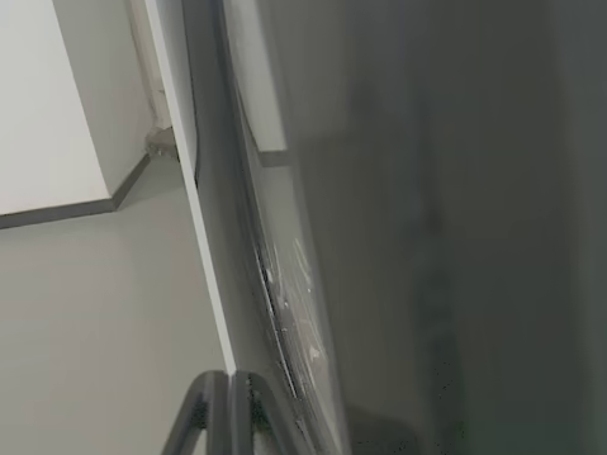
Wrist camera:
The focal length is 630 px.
Is pixel 69,445 more than 2 m from where the picture was taken? Return a boolean.
=> False
Is the distance from the camera to pixel 47,393 smaller than the distance from the camera to pixel 133,268? Return a boolean.
=> True
How much extra distance from the camera does pixel 86,249 have compared with pixel 189,25 (m)?
=> About 1.19 m
How much distance lies between pixel 189,25 and pixel 69,445, point to point (m)?
=> About 0.70 m
What's the distance from my viewpoint to pixel 162,266 (m)?
=> About 1.46 m
Range to pixel 138,198 (m)?
=> About 1.96 m
